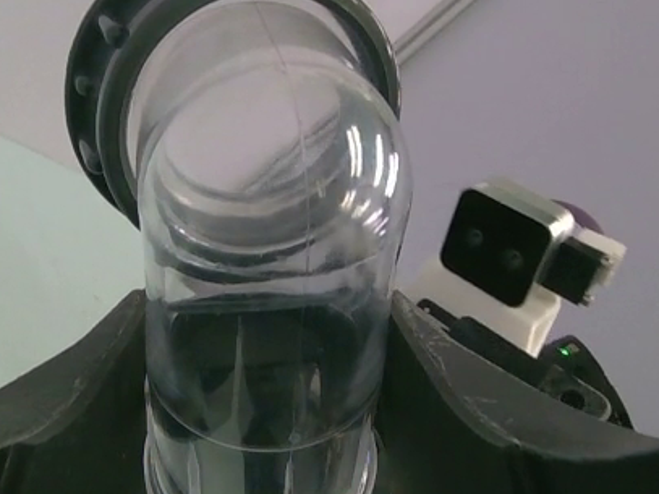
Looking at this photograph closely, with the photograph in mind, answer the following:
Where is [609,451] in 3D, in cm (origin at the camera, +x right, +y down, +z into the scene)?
(2.7, 2.0, 6.5)

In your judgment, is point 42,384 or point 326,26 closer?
point 42,384

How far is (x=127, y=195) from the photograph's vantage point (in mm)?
108

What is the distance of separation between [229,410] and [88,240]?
60.8cm

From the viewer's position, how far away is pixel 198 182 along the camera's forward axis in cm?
9.0

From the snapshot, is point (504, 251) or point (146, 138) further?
point (504, 251)

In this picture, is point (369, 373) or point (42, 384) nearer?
point (42, 384)

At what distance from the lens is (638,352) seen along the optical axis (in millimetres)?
761

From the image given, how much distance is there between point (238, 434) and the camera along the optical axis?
105 mm

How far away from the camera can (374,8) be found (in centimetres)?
85.1

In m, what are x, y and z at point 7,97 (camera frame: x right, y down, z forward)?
(-0.335, -0.155, 0.628)

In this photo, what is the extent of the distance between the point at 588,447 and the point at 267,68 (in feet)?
0.20

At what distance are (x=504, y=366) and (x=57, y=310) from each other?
1.381ft

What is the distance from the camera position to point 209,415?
10.4 centimetres

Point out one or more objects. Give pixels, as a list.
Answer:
- grey ring (102, 57)
- clear elbow fitting (266, 237)

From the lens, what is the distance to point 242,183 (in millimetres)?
90

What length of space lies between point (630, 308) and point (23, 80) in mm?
723

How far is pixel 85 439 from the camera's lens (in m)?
0.07
